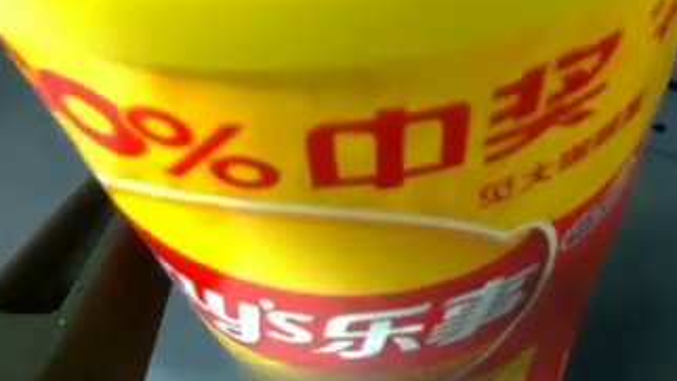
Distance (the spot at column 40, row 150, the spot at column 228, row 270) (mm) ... 268
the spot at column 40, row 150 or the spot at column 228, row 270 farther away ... spot at column 40, row 150
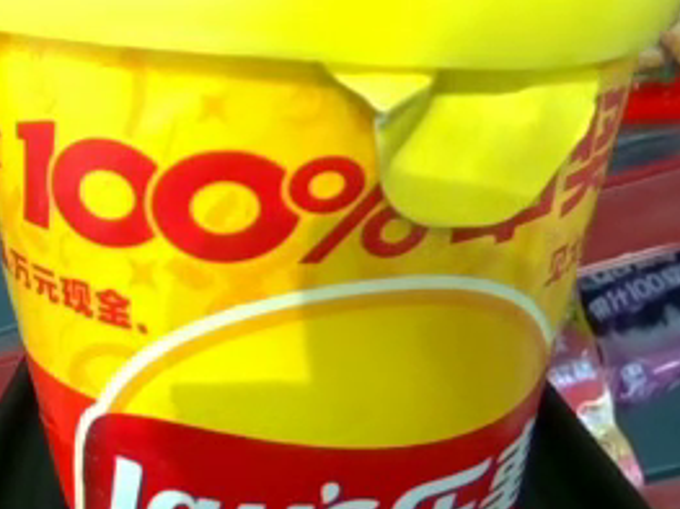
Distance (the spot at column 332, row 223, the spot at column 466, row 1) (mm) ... 15
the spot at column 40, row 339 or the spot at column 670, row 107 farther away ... spot at column 670, row 107
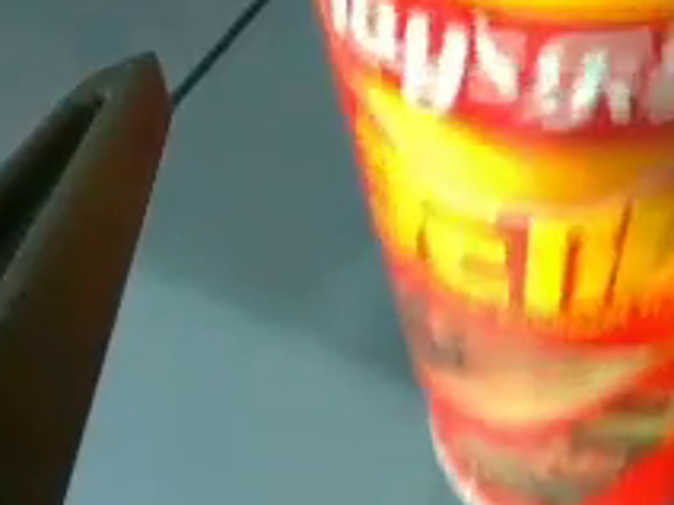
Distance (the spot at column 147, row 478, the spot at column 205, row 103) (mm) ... 109
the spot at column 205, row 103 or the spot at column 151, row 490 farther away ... spot at column 205, row 103
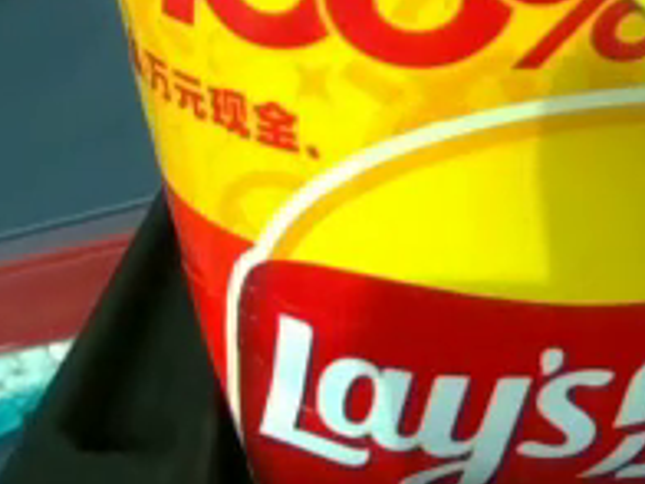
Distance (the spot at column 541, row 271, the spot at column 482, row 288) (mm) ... 4
